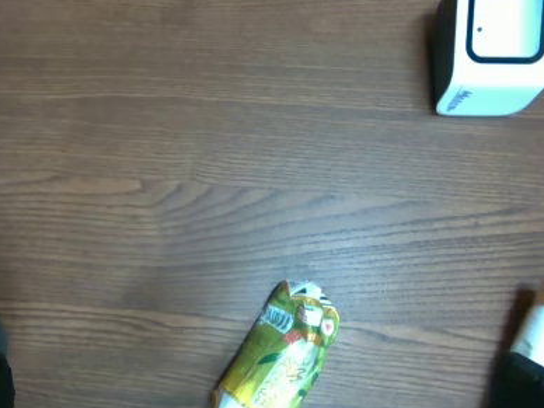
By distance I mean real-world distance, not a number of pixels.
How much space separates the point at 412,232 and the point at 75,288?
321mm

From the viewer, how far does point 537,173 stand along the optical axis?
46.6 cm

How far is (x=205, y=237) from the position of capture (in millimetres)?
426

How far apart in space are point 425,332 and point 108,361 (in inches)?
11.30

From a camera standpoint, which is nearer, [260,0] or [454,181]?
[454,181]

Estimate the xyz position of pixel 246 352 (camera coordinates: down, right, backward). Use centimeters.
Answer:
(12.6, -2.2, -38.1)

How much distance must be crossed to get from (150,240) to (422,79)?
1.050 ft

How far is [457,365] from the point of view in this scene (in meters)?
0.415

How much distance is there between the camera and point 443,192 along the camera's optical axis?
1.490ft

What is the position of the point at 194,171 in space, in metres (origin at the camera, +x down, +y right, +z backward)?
(-0.031, -0.076, -0.441)

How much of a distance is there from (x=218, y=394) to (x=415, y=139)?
0.306 m

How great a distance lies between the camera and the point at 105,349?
395 mm

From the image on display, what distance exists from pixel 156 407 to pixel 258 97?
0.309m

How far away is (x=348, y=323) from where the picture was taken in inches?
16.38

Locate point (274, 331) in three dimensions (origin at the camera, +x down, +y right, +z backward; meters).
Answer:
(0.107, 0.001, -0.378)

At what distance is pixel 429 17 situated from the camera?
1.642 ft

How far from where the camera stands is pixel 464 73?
419 mm

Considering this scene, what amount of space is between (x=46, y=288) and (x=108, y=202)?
9.6cm

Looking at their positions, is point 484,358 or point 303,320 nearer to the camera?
point 303,320

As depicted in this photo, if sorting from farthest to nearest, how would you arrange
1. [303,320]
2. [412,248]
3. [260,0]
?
1. [260,0]
2. [412,248]
3. [303,320]

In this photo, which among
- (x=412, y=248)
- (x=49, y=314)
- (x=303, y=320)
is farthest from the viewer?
(x=412, y=248)

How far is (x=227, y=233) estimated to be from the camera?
428 mm
